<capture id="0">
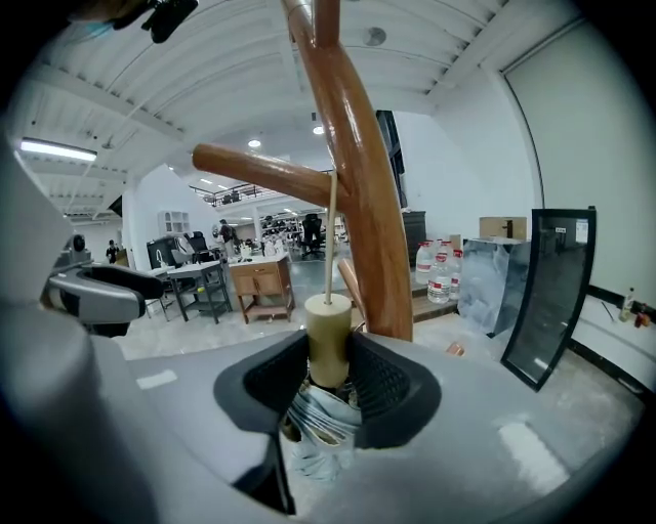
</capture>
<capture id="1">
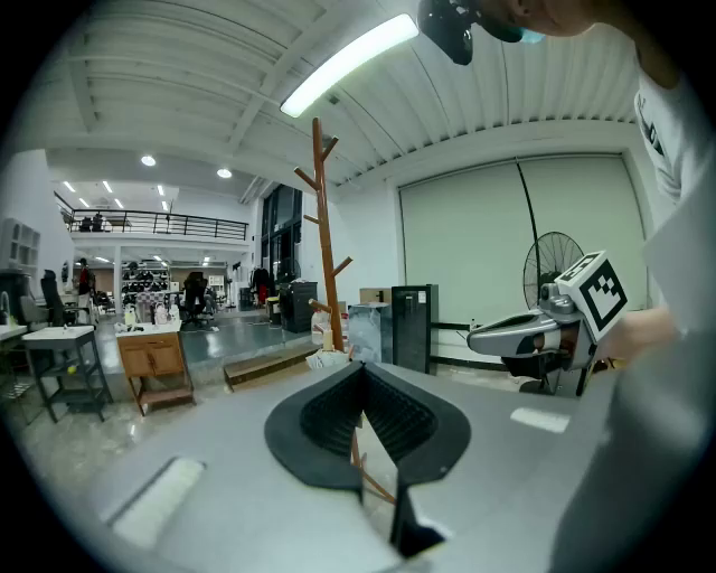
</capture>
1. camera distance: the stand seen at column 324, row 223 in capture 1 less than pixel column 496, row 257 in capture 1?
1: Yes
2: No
1
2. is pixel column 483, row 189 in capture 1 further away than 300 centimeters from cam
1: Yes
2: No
2
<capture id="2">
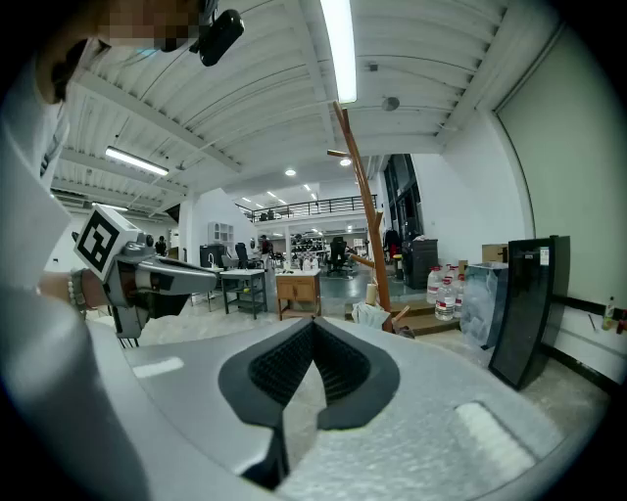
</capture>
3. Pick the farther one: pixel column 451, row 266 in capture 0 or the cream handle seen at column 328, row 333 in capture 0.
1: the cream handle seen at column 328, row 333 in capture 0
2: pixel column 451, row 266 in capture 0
2
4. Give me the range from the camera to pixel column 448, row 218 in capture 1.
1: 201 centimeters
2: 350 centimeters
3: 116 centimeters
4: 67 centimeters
1
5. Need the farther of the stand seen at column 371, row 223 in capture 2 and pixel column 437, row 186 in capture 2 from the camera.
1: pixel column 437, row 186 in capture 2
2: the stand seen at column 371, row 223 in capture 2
1
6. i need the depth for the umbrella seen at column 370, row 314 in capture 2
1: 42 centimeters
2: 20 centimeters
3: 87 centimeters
1
